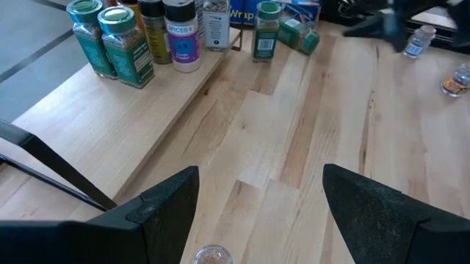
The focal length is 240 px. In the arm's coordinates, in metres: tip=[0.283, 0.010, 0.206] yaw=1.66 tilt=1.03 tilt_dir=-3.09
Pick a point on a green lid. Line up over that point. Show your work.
Green lid: at (116, 19)
Going straight down, the gripper lands: below the picture
Offset right in the picture ≈ -0.157 m
Offset up in the picture ≈ 0.245 m
Picture right, in the arm's axes = (cos(yaw), sin(yaw)) = (cos(1.66), sin(1.66)) = (-0.089, 0.996)
Picture up, in the arm's axes = (-sin(yaw), cos(yaw)) = (-0.996, -0.089)
Move = offset right × picture right + offset up × picture up = -0.157 × (-0.089, 0.996) + 0.245 × (-0.996, -0.089) = (-0.230, -0.178) m
New position = tip + move = (0.283, 0.010) + (-0.230, -0.178) = (0.053, -0.168) m
Distance to move = √((-0.230)² + (-0.178)²) = 0.291 m
Lined up to begin with (within 0.02 m)? 0.291 ≥ 0.02, so no
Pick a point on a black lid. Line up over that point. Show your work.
Black lid: at (180, 11)
Going straight down, the gripper lands: below the picture
Offset right in the picture ≈ -0.082 m
Offset up in the picture ≈ 0.277 m
Picture right, in the arm's axes = (cos(yaw), sin(yaw)) = (cos(1.66), sin(1.66)) = (-0.089, 0.996)
Picture up, in the arm's axes = (-sin(yaw), cos(yaw)) = (-0.996, -0.089)
Move = offset right × picture right + offset up × picture up = -0.082 × (-0.089, 0.996) + 0.277 × (-0.996, -0.089) = (-0.269, -0.106) m
New position = tip + move = (0.283, 0.010) + (-0.269, -0.106) = (0.014, -0.096) m
Distance to move = √((-0.269)² + (-0.106)²) = 0.289 m
Lined up to begin with (within 0.02 m)? 0.289 ≥ 0.02, so no
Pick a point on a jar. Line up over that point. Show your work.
Jar: at (125, 41)
Going straight down, the gripper lands: below the picture
Offset right in the picture ≈ -0.151 m
Offset up in the picture ≈ 0.238 m
Picture right, in the arm's axes = (cos(yaw), sin(yaw)) = (cos(1.66), sin(1.66)) = (-0.089, 0.996)
Picture up, in the arm's axes = (-sin(yaw), cos(yaw)) = (-0.996, -0.089)
Move = offset right × picture right + offset up × picture up = -0.151 × (-0.089, 0.996) + 0.238 × (-0.996, -0.089) = (-0.224, -0.172) m
New position = tip + move = (0.283, 0.010) + (-0.224, -0.172) = (0.059, -0.162) m
Distance to move = √((-0.224)² + (-0.172)²) = 0.282 m
Lined up to begin with (within 0.02 m)? 0.282 ≥ 0.02, so no
